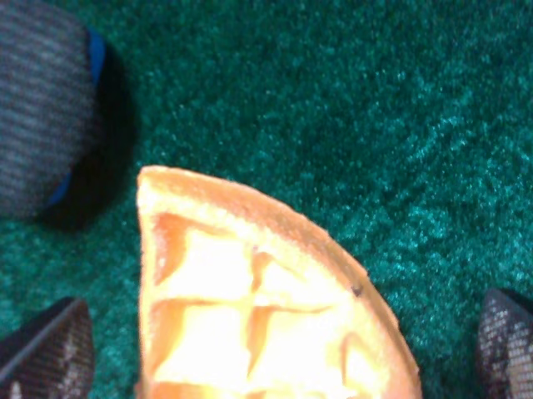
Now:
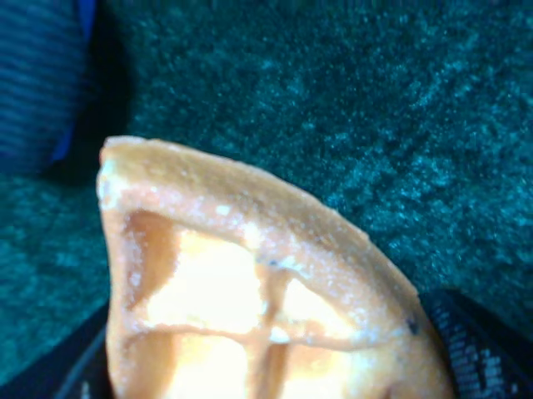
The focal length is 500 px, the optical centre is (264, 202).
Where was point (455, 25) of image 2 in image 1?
[450, 82]
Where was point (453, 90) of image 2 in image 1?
[449, 144]
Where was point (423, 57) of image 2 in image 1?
[420, 112]
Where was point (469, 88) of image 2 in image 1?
[464, 142]
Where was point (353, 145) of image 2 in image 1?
[351, 194]
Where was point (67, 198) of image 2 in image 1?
[61, 243]
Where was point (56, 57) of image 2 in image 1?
[63, 102]
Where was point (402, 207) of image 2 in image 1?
[399, 258]
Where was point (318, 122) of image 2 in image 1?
[317, 172]
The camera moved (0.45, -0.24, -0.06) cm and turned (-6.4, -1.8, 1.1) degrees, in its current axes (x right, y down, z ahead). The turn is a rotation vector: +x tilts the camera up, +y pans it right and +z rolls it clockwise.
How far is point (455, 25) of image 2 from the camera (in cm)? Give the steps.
In image 1: (450, 82)
Lens distortion: small
Corrected for the turn = (450, 82) rotated by (6.4, 1.8, -1.1) degrees = (472, 15)
Shift in x = 472 - 455 = 17 px
Pixels from centre = 472 - 264 = 208 px
Depth = (focal length × move right - pixels from centre × move ahead) / shift = (500 × 0.45 - 208 × (-0.06)) / 17 = (225 - (-12.48)) / 17 = 237.48 / 17 = 14.0 cm
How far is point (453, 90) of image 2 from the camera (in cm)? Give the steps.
In image 1: (449, 144)
Lens distortion: small
Corrected for the turn = (449, 144) rotated by (6.4, 1.8, -1.1) degrees = (469, 81)
Shift in x = 469 - 453 = 16 px
Pixels from centre = 469 - 264 = 205 px
Depth = (focal length × move right - pixels from centre × move ahead) / shift = (500 × 0.45 - 205 × (-0.06)) / 16 = (225 - (-12.3)) / 16 = 237.3 / 16 = 14.8 cm
